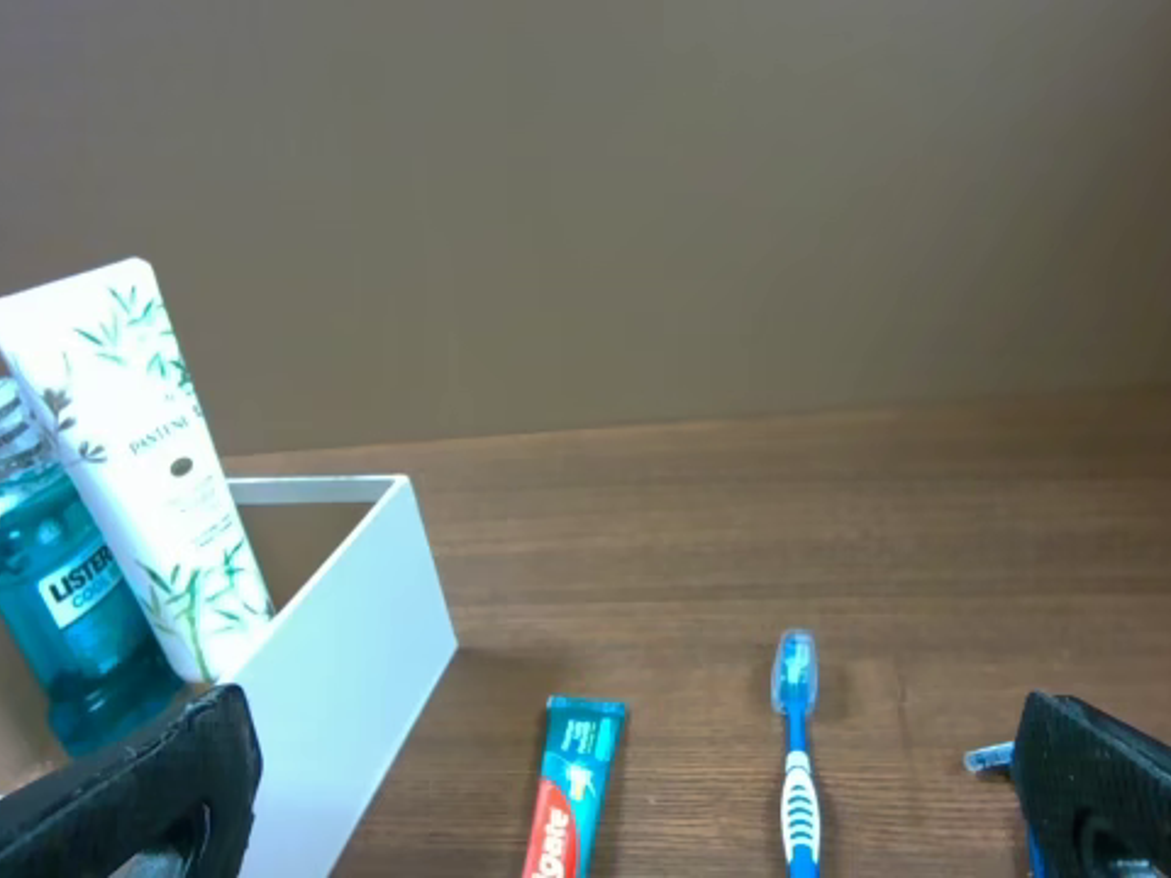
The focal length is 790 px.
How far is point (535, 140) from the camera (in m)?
0.541
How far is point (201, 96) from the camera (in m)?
0.542
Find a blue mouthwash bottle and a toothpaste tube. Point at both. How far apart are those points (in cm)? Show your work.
Blue mouthwash bottle: pixel (20, 535), depth ≈ 31.4 cm
Toothpaste tube: pixel (584, 720), depth ≈ 33.6 cm
Difference in the image plane ≈ 23.9 cm
Depth difference = 33.6 − 31.4 = 2.2 cm
Straight-line distance = √(difference in the image plane² + depth difference²) = √(23.9² + 2.2²) = 24.0 cm
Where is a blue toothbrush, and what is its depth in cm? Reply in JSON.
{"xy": [796, 647], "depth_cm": 34.4}
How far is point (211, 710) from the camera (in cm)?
8.4
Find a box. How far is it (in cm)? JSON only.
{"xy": [347, 667], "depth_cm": 30.9}
